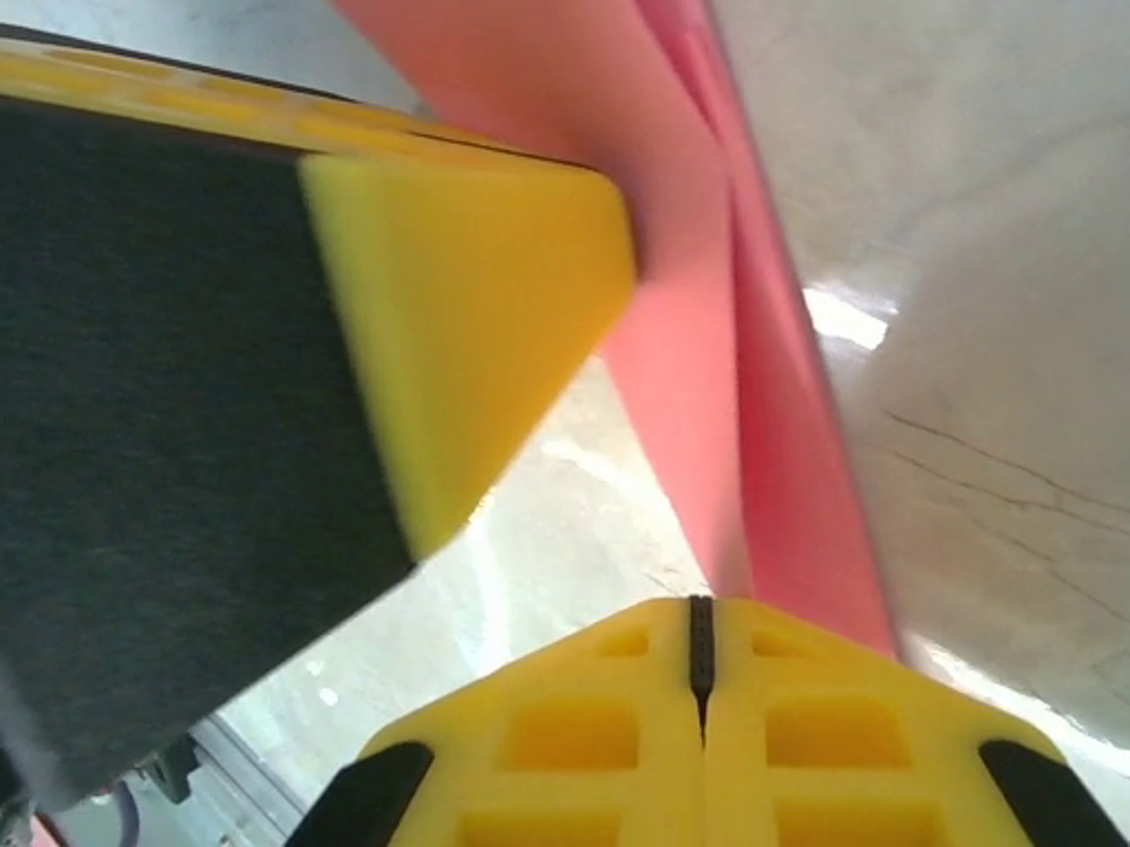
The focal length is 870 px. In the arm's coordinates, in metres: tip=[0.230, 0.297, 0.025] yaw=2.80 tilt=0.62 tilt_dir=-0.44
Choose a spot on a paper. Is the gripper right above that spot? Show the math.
Paper: pixel (722, 384)
Going straight down, the gripper lands at: (773, 573)
Offset right in the image ≈ -0.006 m
Offset up in the image ≈ 0.024 m
Image right, in the arm's axes = (cos(yaw), sin(yaw)) = (cos(2.80), sin(2.80)) = (-0.942, 0.335)
Image up, in the arm's axes = (-sin(yaw), cos(yaw)) = (-0.335, -0.942)
Move = offset right * image right + offset up * image up = -0.006 * (-0.942, 0.335) + 0.024 * (-0.335, -0.942) = (-0.002, -0.025) m
Goal = tip + move = (0.230, 0.297) + (-0.002, -0.025) = (0.228, 0.272) m
Distance to move = sqrt((-0.002)^2 + (-0.025)^2) = 0.025 m
Lined up (within 0.02 m)? 0.025 >= 0.02, so no
